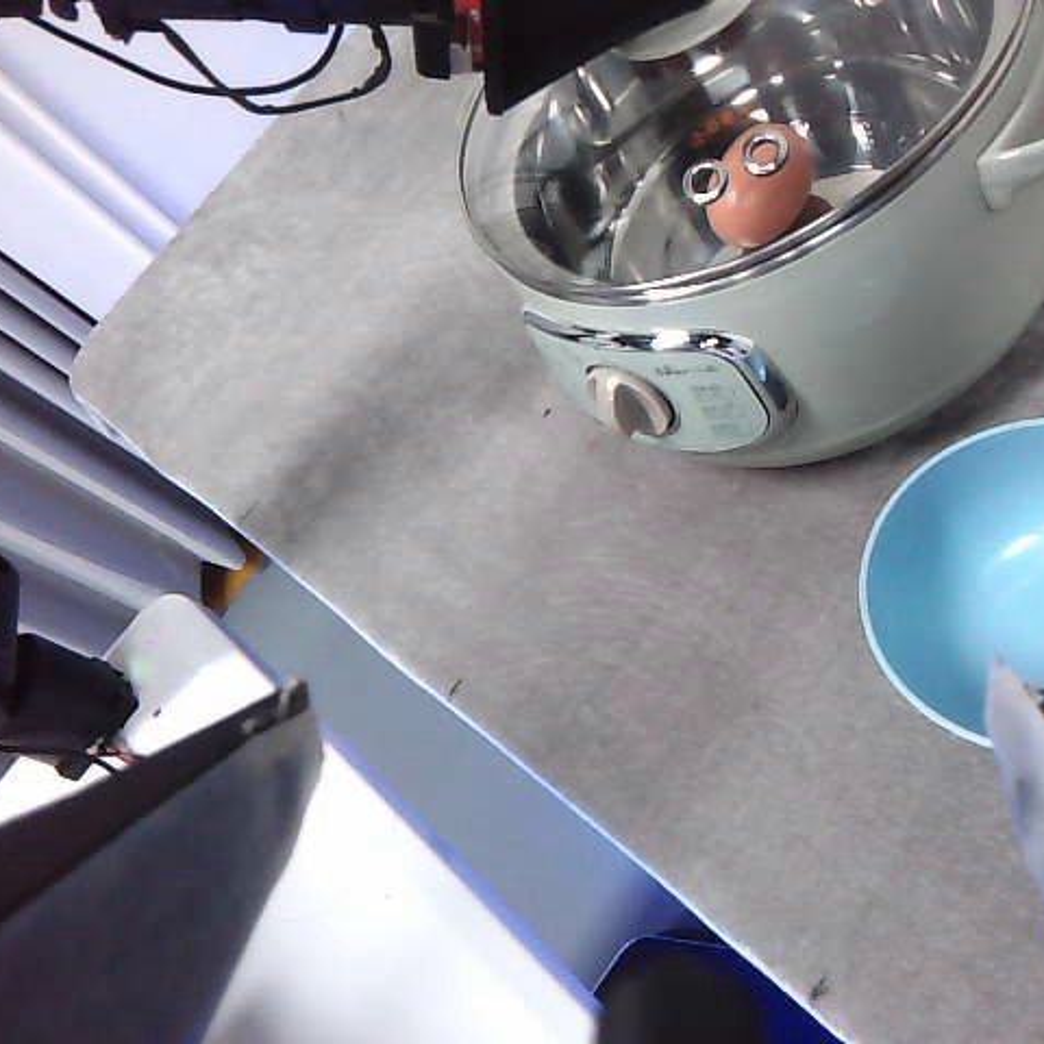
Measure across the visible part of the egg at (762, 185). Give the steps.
Actual span ≈ 3.6 cm
Endpoints: (728, 175), (807, 199)
Apparent span = √((807 − 728)² + (199 − 175)²) = 83 px
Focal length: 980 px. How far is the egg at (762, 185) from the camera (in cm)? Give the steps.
Distance = focal length × actual span / apparent span = 980 × 3.6 / 83 = 42.5 cm
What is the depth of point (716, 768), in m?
0.40
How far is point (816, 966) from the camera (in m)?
0.34
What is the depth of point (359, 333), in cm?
64.0
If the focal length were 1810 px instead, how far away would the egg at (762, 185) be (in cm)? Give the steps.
Distance = focal length × actual span / apparent span = 1810 × 3.6 / 83 = 78.5 cm
